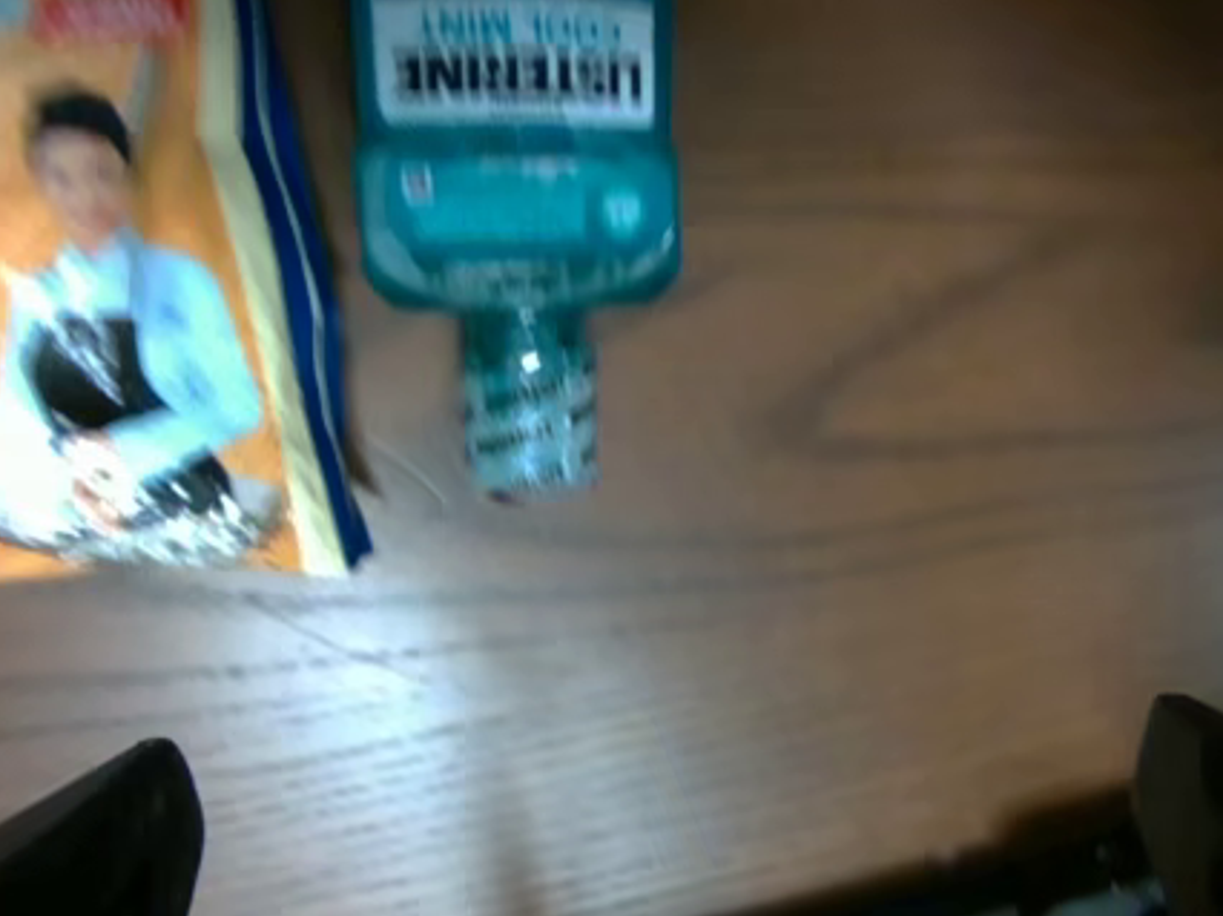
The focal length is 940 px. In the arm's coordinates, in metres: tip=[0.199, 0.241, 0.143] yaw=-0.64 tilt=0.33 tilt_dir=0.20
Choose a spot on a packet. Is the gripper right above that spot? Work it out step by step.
Packet: pixel (38, 343)
Spot straight below the gripper: (512, 488)
Error right in the picture ~ -0.088 m
Error up in the picture ~ 0.043 m
Picture right, in the arm's axes = (cos(yaw), sin(yaw)) = (cos(-0.64), sin(-0.64)) = (0.802, -0.597)
Picture up, in the arm's axes = (-sin(yaw), cos(yaw)) = (0.597, 0.802)
Move = error right * picture right + error up * picture up = -0.088 * (0.802, -0.597) + 0.043 * (0.597, 0.802) = (-0.045, 0.087) m
Target = tip + move = (0.199, 0.241) + (-0.045, 0.087) = (0.154, 0.328) m
Distance to move = sqrt((-0.045)**2 + 0.087**2) = 0.098 m
Lined up (within 0.02 m)? 0.098 >= 0.02, so no
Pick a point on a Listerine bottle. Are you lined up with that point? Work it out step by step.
Listerine bottle: pixel (518, 193)
Spot straight below the gripper: (512, 488)
Error right in the picture ~ -0.001 m
Error up in the picture ~ 0.070 m
Picture right, in the arm's axes = (cos(yaw), sin(yaw)) = (cos(-0.64), sin(-0.64)) = (0.802, -0.597)
Picture up, in the arm's axes = (-sin(yaw), cos(yaw)) = (0.597, 0.802)
Move = error right * picture right + error up * picture up = -0.001 * (0.802, -0.597) + 0.070 * (0.597, 0.802) = (0.041, 0.057) m
Target = tip + move = (0.199, 0.241) + (0.041, 0.057) = (0.240, 0.298) m
Distance to move = sqrt(0.041**2 + 0.057**2) = 0.070 m
Lined up (within 0.02 m)? 0.070 >= 0.02, so no
